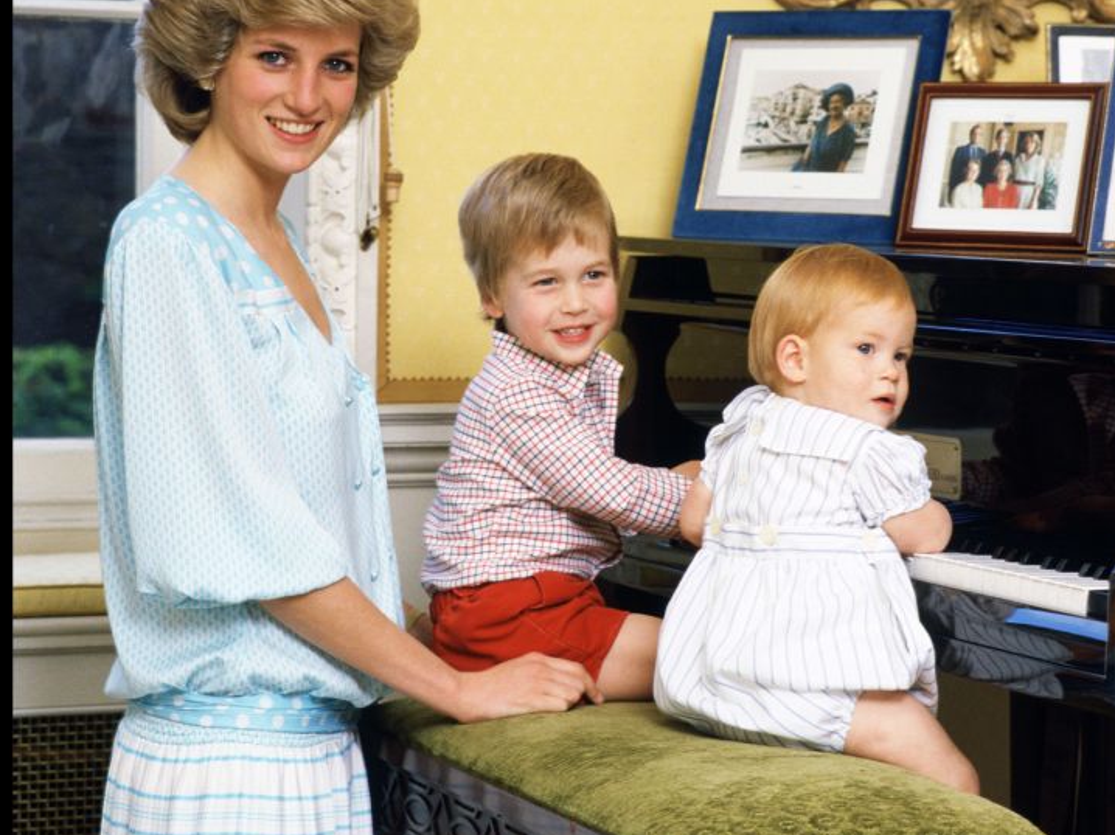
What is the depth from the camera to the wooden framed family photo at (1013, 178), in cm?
290.8
